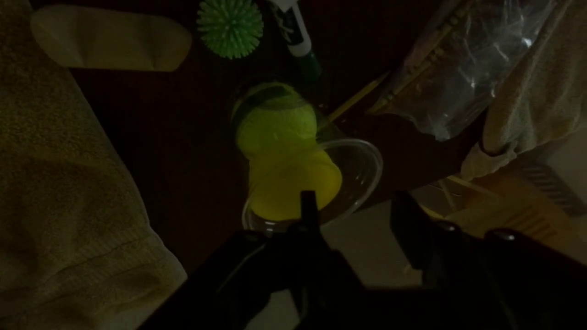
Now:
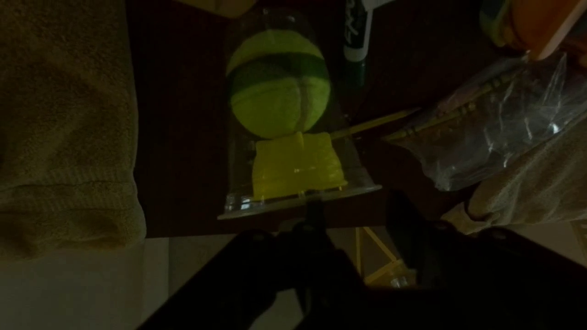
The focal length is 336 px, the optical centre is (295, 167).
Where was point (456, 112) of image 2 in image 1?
[427, 62]
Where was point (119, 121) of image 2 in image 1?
[118, 186]
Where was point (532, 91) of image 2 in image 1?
[492, 15]
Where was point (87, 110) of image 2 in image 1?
[86, 187]
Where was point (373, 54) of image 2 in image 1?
[317, 41]
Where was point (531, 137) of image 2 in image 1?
[507, 59]
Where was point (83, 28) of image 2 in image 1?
[51, 121]
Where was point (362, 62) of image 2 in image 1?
[310, 53]
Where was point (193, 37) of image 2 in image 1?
[149, 91]
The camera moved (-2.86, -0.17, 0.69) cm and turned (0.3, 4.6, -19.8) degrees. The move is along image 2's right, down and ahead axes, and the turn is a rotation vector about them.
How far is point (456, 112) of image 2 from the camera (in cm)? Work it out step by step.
Same point in image 1: (427, 62)
Lens distortion: small
Corrected for the turn = (427, 62) rotated by (-0.3, -4.6, 19.8) degrees = (423, 112)
Disparity in x = 423 - 456 = -33 px
Pixels from centre = 423 - 295 = 128 px
Depth = (focal length · move right - pixels from centre · move ahead) / disparity = (336 · (-2.86) - 128 · 0.69) / (-33) = (-960.96 - 88.32) / (-33) = -1049.28 / (-33) = 31.8 cm
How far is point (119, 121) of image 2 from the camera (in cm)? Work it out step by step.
Same point in image 1: (118, 186)
Lens distortion: small
Corrected for the turn = (118, 186) rotated by (-0.3, -4.6, 19.8) degrees = (86, 120)
Disparity in x = 86 - 119 = -33 px
Pixels from centre = 86 - 295 = -209 px
Depth = (focal length · move right - pixels from centre · move ahead) / disparity = (336 · (-2.86) - (-209) · 0.69) / (-33) = (-960.96 - (-144.21)) / (-33) = -816.75 / (-33) = 24.8 cm
